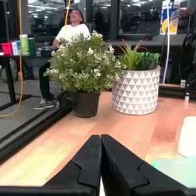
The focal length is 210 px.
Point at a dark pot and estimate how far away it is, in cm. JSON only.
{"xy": [85, 105], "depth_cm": 54.8}
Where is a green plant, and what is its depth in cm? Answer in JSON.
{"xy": [135, 87], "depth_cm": 54.3}
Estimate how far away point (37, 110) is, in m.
2.851
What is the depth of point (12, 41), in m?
2.318
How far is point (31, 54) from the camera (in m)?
2.231
